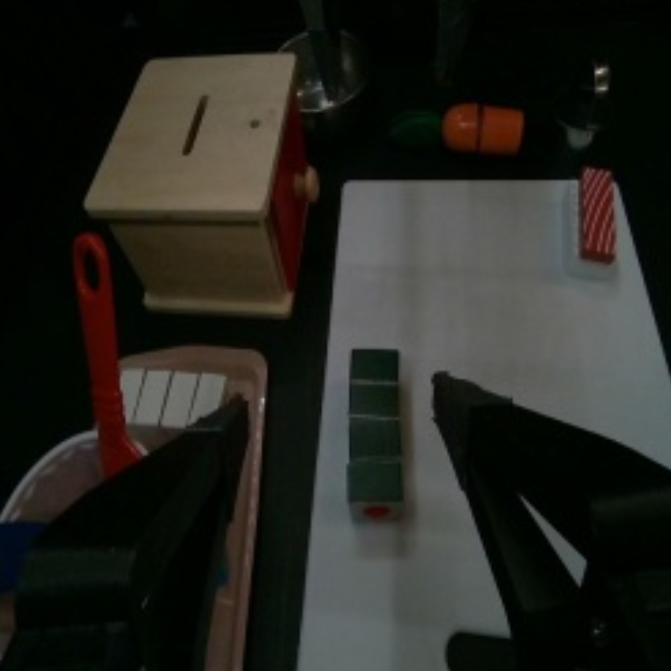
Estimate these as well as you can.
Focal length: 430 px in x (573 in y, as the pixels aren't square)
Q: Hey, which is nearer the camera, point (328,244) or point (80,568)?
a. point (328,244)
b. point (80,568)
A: b. point (80,568)
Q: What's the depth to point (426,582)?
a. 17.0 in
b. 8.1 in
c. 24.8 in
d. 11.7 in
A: d. 11.7 in
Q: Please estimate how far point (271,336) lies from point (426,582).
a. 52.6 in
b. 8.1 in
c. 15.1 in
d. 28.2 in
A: b. 8.1 in
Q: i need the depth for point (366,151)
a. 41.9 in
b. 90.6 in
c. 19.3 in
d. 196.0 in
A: c. 19.3 in
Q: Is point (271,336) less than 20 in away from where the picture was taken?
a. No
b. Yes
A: b. Yes
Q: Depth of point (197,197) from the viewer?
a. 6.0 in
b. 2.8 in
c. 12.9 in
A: c. 12.9 in
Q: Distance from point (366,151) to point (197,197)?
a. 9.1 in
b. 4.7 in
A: a. 9.1 in
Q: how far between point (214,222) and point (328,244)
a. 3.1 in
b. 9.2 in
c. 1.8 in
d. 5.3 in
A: d. 5.3 in
